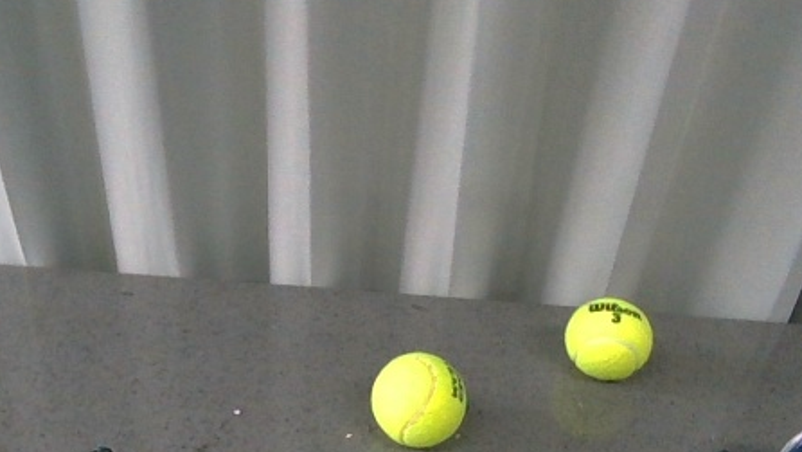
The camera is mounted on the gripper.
Quick check: width of the lettered ball at (610, 328)? (in centimeters) No need to be exact. 7
From the camera, how far is the lettered ball at (610, 328)? (in centimeters) No need to be exact. 57
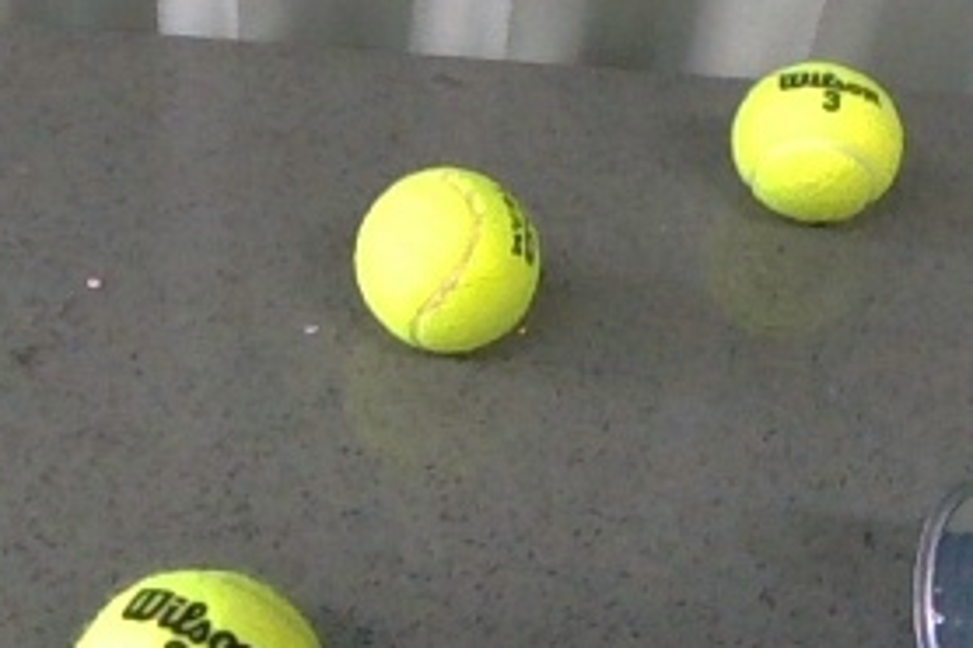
From the camera, how far is the lettered ball at (817, 127)? (in centimeters) No need to be exact. 57
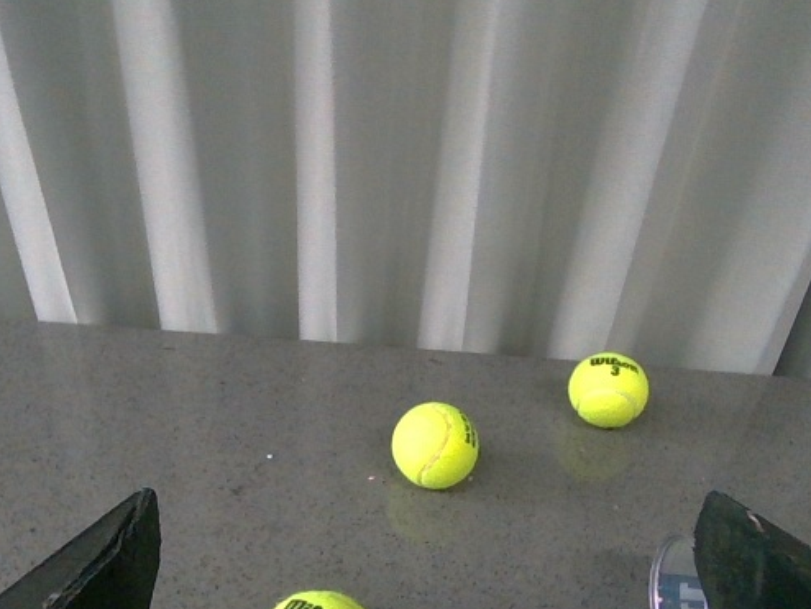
From the camera, how far is the lettered ball at (609, 388)? (in centimeters) No need to be exact. 57
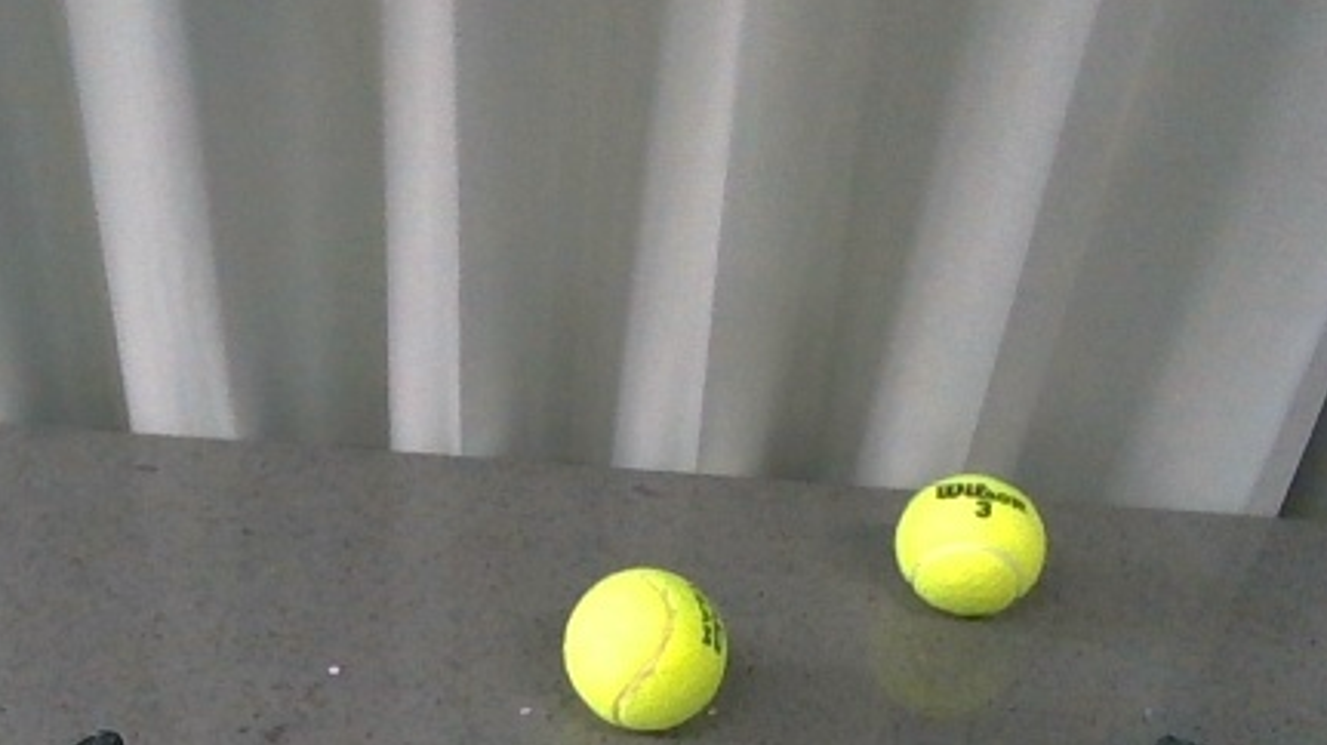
From the camera, how far is the lettered ball at (974, 527)? (in centimeters) No need to be exact. 57
